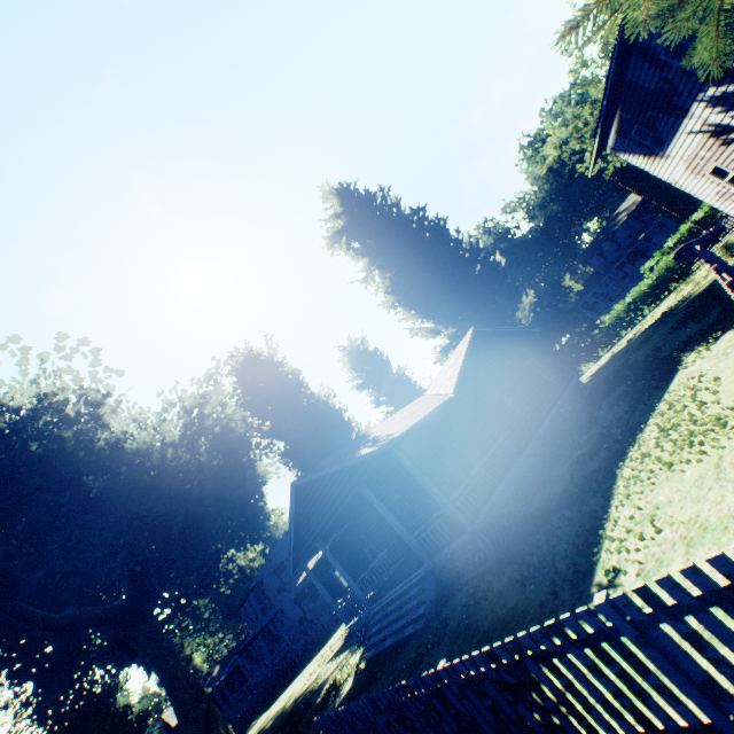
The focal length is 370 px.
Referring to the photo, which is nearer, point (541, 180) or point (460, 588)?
point (460, 588)

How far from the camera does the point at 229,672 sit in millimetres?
51906

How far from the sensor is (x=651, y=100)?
1424 cm

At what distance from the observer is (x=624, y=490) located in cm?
756

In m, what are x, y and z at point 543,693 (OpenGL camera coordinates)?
(1.70, -3.16, -3.55)

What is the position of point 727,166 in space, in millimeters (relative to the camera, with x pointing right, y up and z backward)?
(14343, 7958, -14594)

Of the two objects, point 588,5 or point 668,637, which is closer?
point 588,5

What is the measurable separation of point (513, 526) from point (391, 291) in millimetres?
19602

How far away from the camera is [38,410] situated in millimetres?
22703

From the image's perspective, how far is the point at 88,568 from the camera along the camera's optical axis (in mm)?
17797

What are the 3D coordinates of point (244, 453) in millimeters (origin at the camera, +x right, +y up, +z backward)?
(-8404, -5957, -25250)

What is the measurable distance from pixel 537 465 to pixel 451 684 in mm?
11391

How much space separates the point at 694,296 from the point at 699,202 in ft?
209

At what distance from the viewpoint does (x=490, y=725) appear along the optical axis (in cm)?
418

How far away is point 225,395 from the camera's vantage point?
82.0ft

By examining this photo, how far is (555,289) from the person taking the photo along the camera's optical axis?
23781 millimetres

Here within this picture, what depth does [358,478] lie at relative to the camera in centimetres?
1334

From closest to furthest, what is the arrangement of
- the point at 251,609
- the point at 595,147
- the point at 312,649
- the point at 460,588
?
the point at 460,588 < the point at 595,147 < the point at 312,649 < the point at 251,609

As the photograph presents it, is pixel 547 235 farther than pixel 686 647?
Yes

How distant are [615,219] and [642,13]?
229 ft

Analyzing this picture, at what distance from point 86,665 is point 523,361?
37.6 meters

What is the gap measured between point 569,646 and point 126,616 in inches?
1263

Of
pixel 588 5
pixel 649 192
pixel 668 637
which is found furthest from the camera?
pixel 649 192
